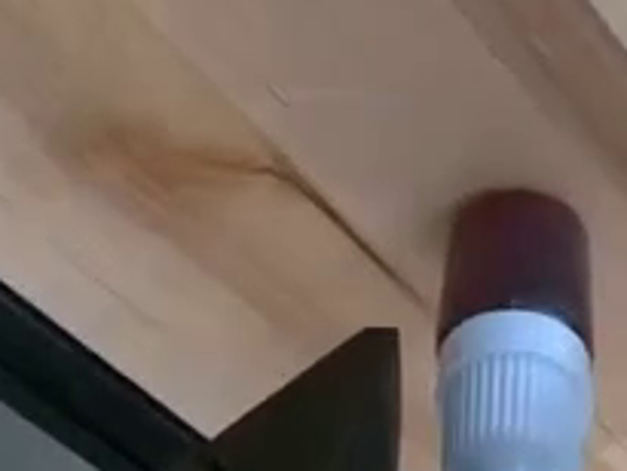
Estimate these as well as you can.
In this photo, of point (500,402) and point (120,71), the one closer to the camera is point (500,402).
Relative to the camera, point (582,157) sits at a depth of 124 mm.
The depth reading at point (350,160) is 132 mm.
